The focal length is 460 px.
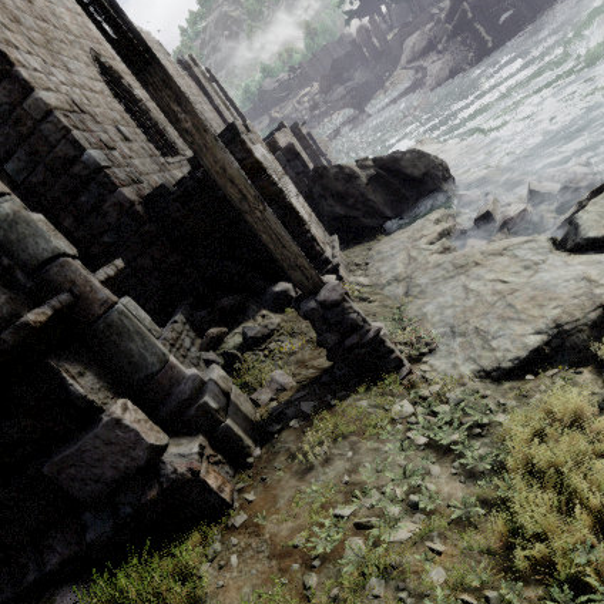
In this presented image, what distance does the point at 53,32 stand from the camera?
1169 centimetres

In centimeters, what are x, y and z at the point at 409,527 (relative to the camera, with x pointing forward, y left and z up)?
(320, -81, -171)

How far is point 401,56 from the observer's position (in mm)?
57458

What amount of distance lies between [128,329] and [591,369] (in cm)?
464

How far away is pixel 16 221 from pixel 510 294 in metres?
5.34

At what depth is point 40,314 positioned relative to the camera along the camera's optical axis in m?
3.69

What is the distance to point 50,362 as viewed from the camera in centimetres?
387

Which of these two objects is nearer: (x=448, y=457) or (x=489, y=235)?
(x=448, y=457)

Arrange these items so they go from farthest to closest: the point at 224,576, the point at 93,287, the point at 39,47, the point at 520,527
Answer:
1. the point at 39,47
2. the point at 93,287
3. the point at 224,576
4. the point at 520,527

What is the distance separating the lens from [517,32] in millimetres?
32272

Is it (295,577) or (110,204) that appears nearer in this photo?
(295,577)

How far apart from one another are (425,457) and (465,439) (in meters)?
0.47

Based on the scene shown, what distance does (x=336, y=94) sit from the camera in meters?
72.0

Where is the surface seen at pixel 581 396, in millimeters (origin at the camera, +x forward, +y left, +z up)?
(3658, -2385, -812)

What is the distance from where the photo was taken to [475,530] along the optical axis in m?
2.99

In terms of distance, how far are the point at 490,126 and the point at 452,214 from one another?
457 inches

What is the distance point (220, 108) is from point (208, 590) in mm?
26418

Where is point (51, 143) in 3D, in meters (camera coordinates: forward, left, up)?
(8.28, 4.11, 2.55)

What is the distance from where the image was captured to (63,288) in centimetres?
437

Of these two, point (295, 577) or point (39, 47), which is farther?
point (39, 47)

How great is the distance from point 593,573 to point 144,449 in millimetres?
3587

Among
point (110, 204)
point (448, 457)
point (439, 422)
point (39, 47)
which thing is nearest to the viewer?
point (448, 457)

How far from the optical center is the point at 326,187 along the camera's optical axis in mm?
13087
